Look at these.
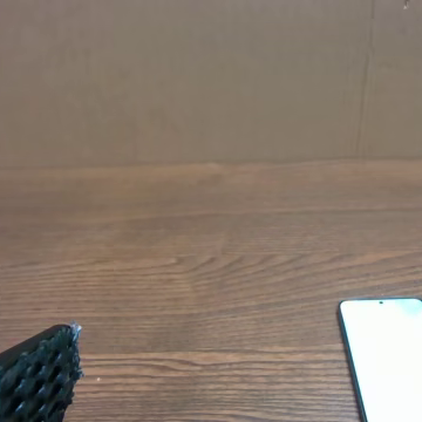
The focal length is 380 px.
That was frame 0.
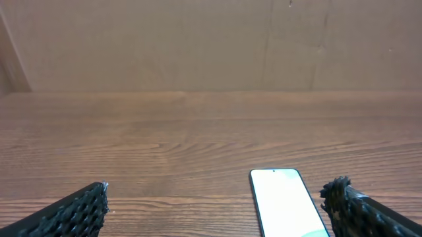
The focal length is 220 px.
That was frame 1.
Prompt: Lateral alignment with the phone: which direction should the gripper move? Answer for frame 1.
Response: right

